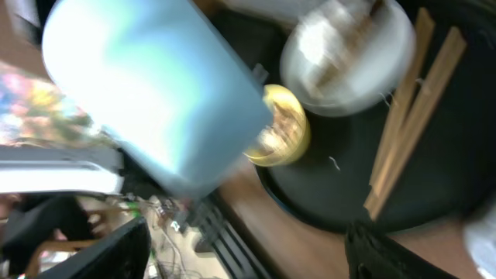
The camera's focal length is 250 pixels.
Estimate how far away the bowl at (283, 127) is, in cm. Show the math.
Physical size ≈ 11.8 cm
Edge pixels: (271, 166), (293, 94)
Size in the image = √((293 - 271)² + (166 - 94)²) = 75 px
Depth = focal length × physical size / size in the image = 250 × 11.8 / 75 = 39.3 cm
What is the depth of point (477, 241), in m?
0.22
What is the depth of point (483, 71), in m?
0.28
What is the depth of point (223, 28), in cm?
60.6
